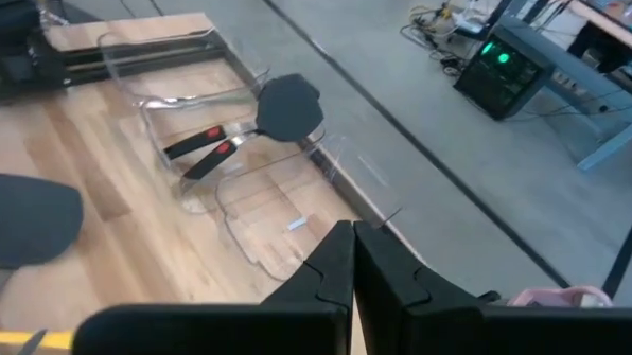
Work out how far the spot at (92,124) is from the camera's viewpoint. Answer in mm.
~584 mm
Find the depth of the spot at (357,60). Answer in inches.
~104.8 in
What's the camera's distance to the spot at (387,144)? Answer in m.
~2.153 m
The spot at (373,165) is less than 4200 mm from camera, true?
yes
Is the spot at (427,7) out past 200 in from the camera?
no
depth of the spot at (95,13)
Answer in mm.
~2042 mm
